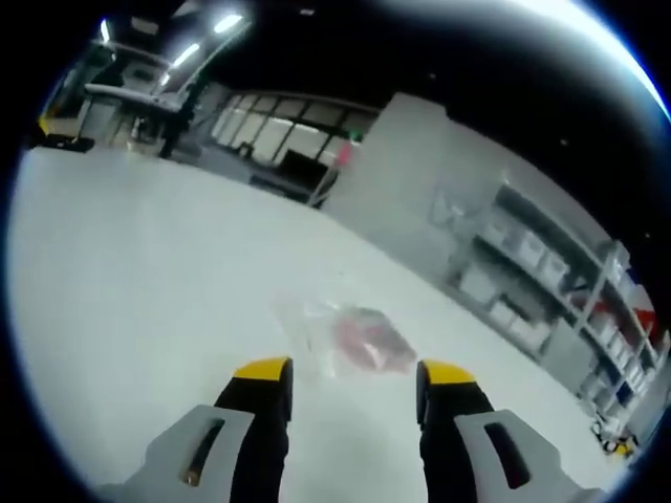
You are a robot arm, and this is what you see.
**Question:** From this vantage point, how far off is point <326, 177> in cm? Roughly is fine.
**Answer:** About 248 cm.

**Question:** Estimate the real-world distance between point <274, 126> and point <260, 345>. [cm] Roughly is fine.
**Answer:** About 479 cm.

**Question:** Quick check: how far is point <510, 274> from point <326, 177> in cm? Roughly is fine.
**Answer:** About 242 cm.

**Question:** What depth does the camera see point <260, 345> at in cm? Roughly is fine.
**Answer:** About 14 cm.

